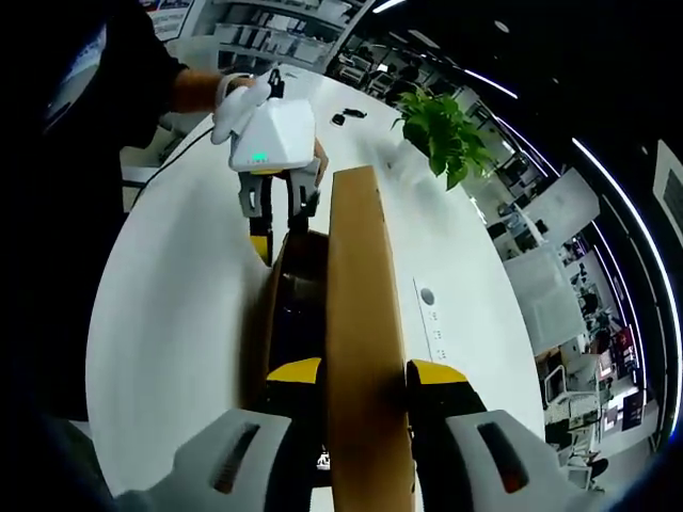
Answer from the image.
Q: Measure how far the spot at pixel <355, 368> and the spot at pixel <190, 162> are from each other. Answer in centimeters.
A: 48.2 centimeters
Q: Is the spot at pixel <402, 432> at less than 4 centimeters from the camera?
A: Nope
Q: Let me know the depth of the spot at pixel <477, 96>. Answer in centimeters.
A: 432.0 centimeters
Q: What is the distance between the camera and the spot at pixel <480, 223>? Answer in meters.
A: 0.940 meters
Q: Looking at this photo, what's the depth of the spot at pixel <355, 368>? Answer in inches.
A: 4.2 inches
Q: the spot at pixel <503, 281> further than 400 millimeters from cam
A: Yep
